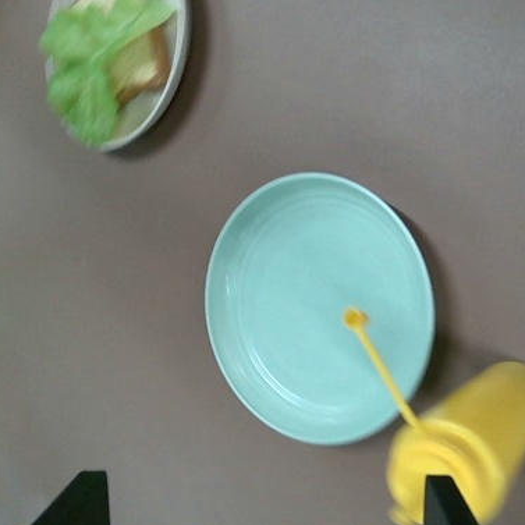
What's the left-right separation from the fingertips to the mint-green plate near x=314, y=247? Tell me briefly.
Should be 19 millimeters to the right.

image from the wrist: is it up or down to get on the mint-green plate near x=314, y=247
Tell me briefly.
Needs to go up.

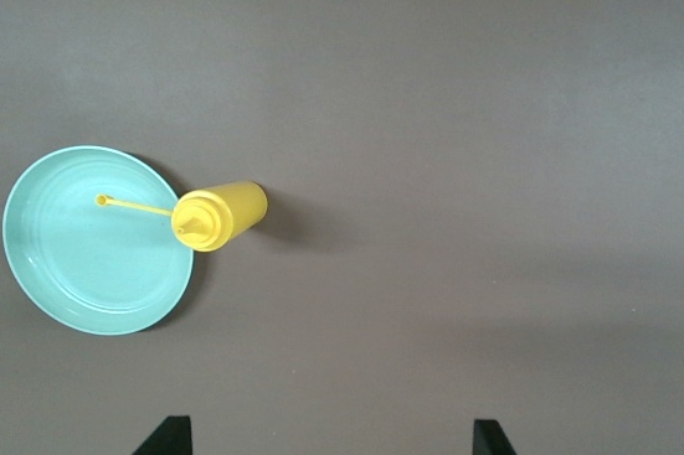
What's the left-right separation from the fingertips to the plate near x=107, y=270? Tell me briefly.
Should be 265 millimeters to the left.

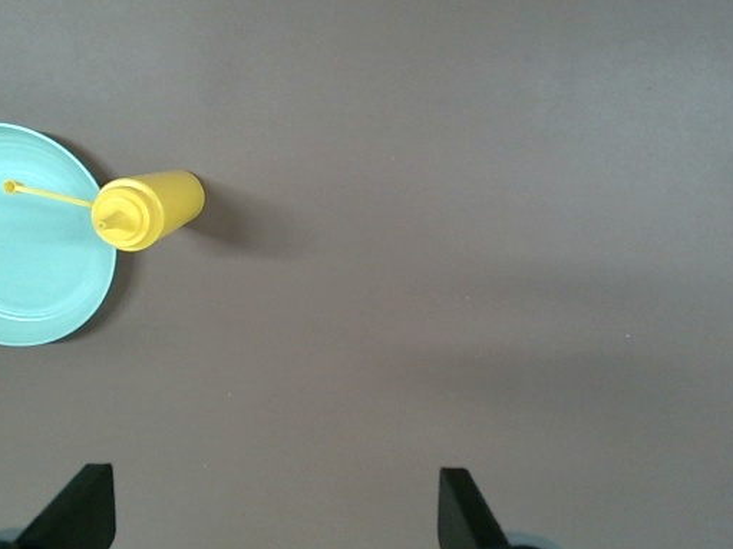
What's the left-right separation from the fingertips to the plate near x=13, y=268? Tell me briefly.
Should be 264 millimeters to the left.

